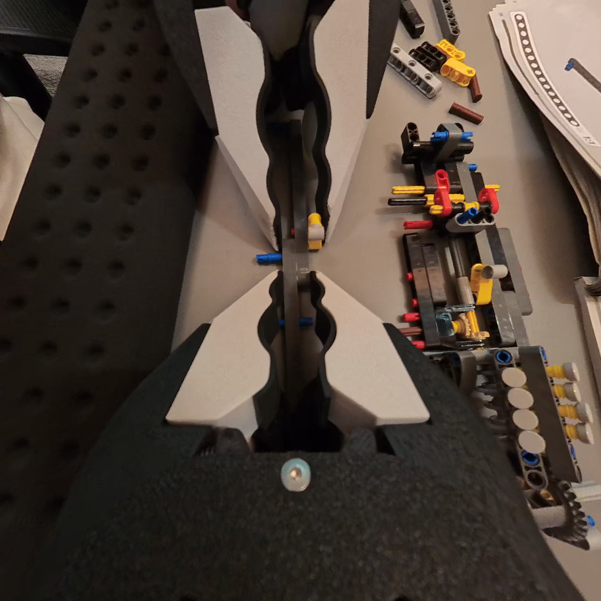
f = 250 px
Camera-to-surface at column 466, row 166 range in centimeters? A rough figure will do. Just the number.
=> 16
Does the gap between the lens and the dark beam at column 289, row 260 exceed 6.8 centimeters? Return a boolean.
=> True
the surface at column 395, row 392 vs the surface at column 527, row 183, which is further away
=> surface at column 527, row 183
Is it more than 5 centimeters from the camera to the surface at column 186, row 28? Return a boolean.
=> True
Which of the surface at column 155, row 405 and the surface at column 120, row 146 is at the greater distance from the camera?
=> surface at column 120, row 146
